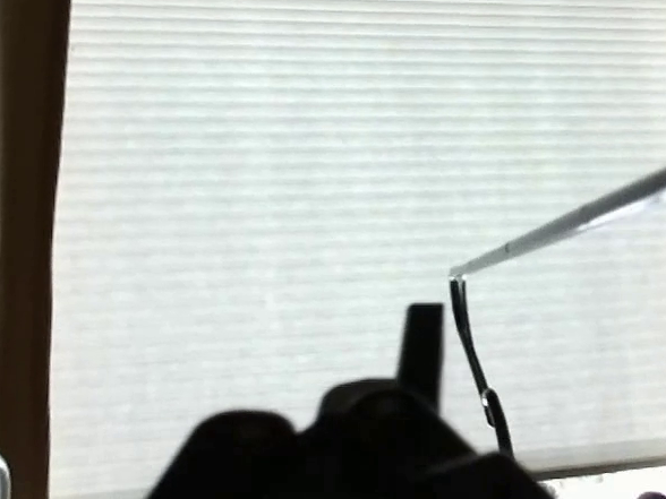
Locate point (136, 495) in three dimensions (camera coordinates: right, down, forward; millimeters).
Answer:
(-239, 305, 1079)

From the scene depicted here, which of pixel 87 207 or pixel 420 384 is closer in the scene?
pixel 420 384

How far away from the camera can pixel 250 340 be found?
113.0 centimetres

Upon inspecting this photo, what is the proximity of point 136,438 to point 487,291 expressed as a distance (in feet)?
1.661

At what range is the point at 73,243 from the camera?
1132mm

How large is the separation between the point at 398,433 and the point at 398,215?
1082 millimetres

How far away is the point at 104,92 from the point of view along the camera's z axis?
1.180m

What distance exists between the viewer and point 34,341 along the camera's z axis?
104.4 centimetres

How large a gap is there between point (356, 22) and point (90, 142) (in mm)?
411

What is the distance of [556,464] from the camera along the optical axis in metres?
1.164

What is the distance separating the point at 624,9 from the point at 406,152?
1.474 feet

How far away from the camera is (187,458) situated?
0.109 m

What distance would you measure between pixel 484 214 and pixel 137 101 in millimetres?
506

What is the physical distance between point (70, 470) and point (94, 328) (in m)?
0.175

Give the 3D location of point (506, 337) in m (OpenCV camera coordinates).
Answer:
(0.251, 0.128, 1.177)

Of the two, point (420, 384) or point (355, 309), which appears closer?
point (420, 384)

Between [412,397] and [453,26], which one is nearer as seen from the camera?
[412,397]

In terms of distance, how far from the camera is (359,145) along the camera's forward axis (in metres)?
1.206

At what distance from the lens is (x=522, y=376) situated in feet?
3.846

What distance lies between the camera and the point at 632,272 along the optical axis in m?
1.219

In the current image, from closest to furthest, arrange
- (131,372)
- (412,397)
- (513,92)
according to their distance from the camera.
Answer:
1. (412,397)
2. (131,372)
3. (513,92)

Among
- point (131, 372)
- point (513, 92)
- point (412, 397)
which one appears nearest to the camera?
point (412, 397)

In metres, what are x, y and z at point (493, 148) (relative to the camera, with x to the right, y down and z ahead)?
(0.241, -0.152, 1.229)
